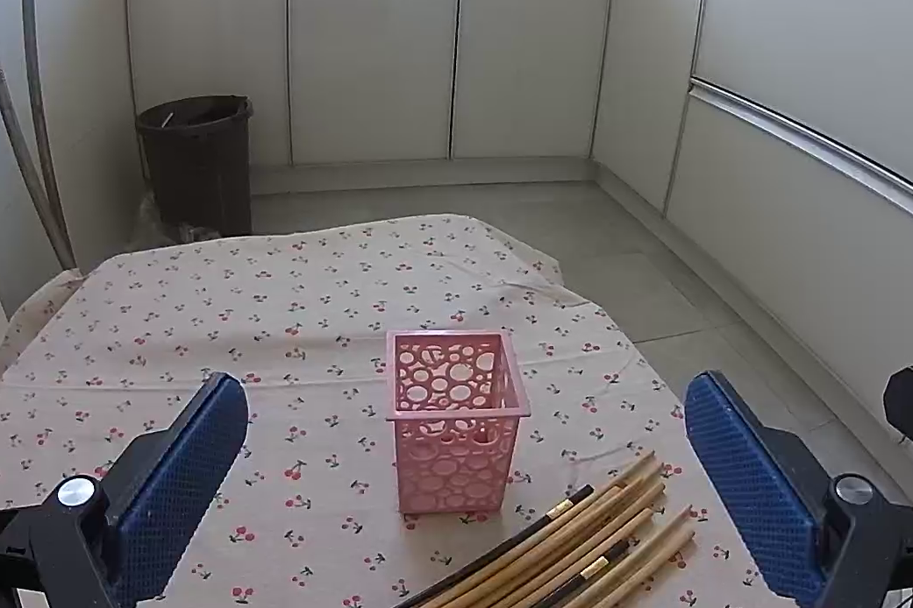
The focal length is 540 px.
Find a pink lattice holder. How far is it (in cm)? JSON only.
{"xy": [457, 382], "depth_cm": 34.9}
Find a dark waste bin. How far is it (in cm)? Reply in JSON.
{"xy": [194, 140], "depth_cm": 92.8}
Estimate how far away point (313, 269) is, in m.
0.562
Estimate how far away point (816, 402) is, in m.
0.760
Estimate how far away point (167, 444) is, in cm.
7.9
